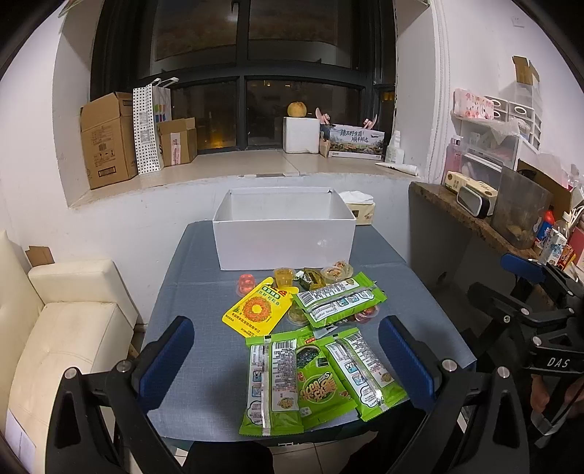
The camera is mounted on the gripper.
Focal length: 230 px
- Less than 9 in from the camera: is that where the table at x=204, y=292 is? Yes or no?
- no
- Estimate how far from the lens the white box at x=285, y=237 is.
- about 17.3 in
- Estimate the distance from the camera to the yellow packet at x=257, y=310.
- about 14.6 in
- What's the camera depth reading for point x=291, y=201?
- about 23.9 in
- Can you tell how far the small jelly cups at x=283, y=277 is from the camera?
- about 16.7 in
